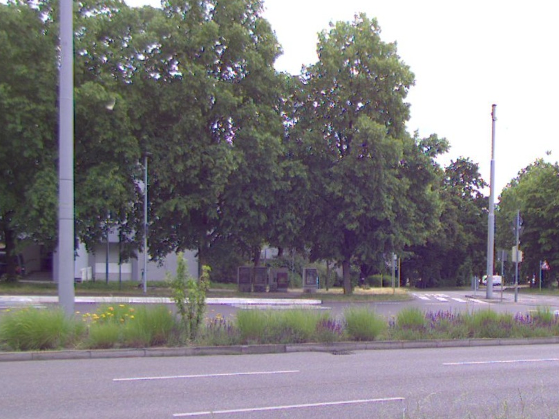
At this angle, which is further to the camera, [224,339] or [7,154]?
[7,154]

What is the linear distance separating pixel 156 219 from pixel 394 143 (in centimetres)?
1177

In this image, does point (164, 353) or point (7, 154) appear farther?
point (7, 154)

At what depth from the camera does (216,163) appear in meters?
31.3

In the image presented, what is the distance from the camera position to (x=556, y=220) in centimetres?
5909

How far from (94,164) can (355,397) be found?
81.9 feet

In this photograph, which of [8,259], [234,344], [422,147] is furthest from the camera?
[8,259]

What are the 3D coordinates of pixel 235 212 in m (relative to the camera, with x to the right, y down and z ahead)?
(-2.04, 0.20, 33.35)

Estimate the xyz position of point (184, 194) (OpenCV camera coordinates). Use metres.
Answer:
(-4.33, -0.62, 32.42)

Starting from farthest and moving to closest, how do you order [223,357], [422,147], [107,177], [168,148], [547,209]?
[547,209] → [422,147] → [168,148] → [107,177] → [223,357]

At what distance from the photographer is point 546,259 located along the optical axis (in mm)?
60907

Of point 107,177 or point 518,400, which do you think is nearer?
point 518,400

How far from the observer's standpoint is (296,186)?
3382cm

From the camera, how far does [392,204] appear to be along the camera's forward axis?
111ft

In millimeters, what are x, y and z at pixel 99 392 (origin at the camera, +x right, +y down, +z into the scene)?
(-2229, 2197, 8553)

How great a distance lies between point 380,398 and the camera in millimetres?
8094

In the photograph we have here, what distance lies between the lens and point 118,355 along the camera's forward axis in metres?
12.8

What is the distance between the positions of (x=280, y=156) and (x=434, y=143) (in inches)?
339

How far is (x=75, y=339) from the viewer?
44.0 ft

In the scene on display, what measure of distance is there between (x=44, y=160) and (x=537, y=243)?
1796 inches

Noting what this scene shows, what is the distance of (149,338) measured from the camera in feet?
46.7

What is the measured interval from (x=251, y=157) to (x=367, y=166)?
583 cm

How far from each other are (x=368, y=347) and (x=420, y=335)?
2002mm
